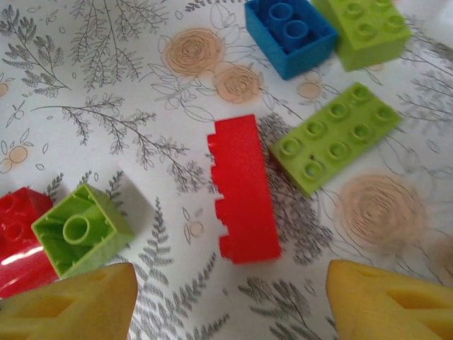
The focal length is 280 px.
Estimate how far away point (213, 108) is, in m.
0.17
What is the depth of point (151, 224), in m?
0.15
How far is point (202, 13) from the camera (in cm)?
19.4
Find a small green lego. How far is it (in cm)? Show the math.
Position in the image: (315, 151)
Edge pixels: (317, 112), (354, 159)
Size in the image = √((354 - 317)² + (159 - 112)²) = 60 px
True size ≈ 3.0 cm
Depth = focal length · true size / size in the image = 280 · 3.0 / 60 = 14.0 cm
